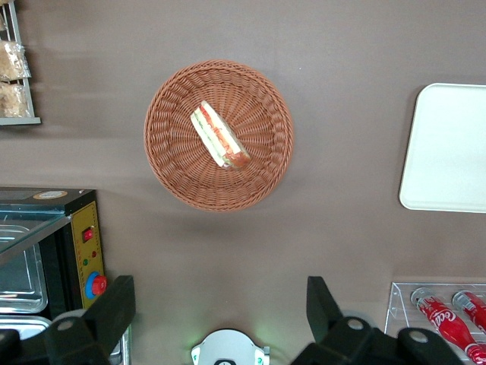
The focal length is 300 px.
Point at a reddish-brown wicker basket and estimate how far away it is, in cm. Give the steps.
Location: (250, 104)
Opposite edges: (218, 60), (218, 211)
Size in the image = 211 - 60 = 151 px
Physical size: about 28.9 cm
Depth = focal length * physical size / size in the image = 300 * 28.9 / 151 = 57.4 cm
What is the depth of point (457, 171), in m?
0.629
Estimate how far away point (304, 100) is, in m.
0.603
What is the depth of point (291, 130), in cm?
56.2
